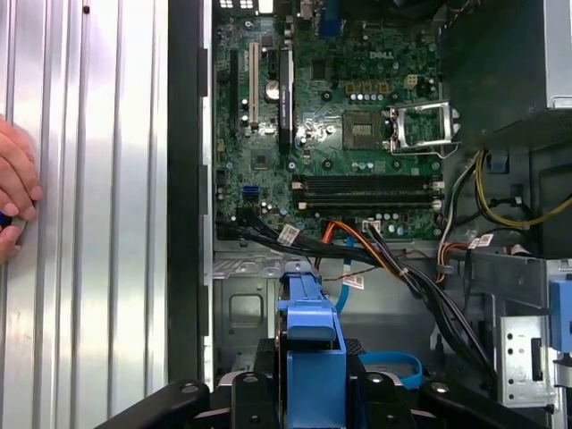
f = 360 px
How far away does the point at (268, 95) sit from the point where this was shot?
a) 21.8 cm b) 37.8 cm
b)

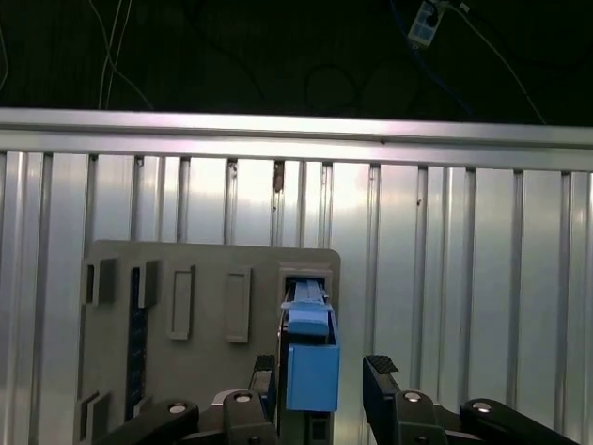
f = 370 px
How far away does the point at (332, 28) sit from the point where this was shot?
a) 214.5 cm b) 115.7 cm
b)

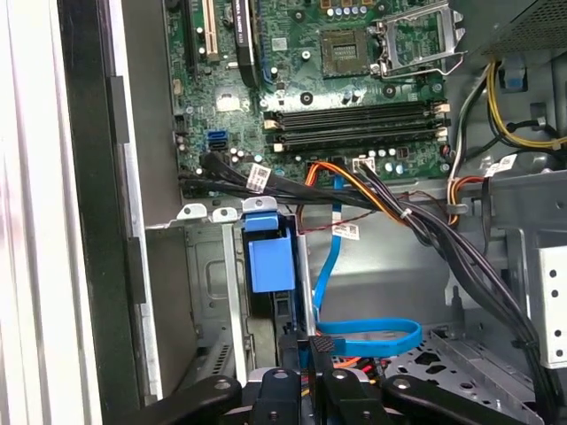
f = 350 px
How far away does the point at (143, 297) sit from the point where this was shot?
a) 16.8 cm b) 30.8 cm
a)

